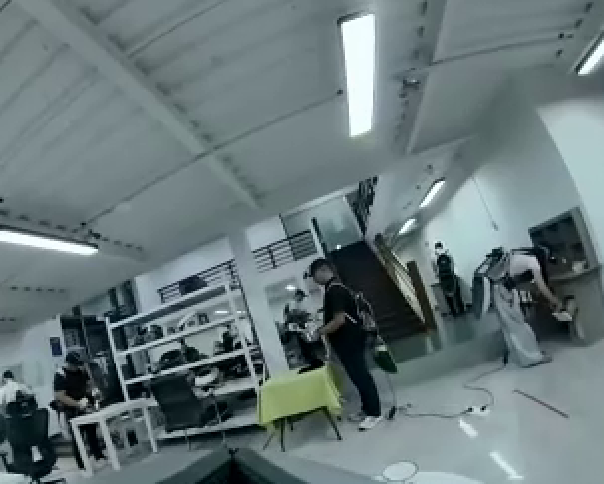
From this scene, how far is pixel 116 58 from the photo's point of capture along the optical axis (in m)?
1.26

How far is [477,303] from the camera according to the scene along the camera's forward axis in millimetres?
2714

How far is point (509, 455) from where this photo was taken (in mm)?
1252

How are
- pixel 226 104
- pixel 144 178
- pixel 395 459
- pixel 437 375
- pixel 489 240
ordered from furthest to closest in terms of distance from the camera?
pixel 489 240 → pixel 437 375 → pixel 144 178 → pixel 226 104 → pixel 395 459

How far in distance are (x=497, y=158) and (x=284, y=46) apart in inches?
112.45

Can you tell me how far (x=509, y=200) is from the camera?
343.0 cm

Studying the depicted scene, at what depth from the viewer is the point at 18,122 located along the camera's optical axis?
1322mm

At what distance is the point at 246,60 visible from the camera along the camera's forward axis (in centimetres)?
182.7

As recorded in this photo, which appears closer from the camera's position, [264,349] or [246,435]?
[246,435]

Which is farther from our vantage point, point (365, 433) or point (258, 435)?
point (258, 435)

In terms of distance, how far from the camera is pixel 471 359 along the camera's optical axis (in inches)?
115.80

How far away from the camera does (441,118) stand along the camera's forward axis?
3.26m

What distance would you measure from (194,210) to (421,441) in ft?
10.21

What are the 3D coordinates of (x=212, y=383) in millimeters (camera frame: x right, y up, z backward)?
(-969, -1558, -2994)

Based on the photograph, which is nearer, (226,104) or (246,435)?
(226,104)

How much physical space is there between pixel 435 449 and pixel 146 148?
2.90 meters

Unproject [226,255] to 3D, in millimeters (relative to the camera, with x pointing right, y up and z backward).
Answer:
(-1232, -208, -4875)

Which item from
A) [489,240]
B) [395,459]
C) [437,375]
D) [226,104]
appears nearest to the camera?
[395,459]

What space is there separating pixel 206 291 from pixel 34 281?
98.52 inches

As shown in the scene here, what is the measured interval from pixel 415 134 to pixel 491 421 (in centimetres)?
261.6

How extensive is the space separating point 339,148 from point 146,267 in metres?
2.87

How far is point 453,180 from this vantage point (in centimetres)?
449.1

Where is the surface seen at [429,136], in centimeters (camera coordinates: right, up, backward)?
(148.2, 124.1, -352.4)
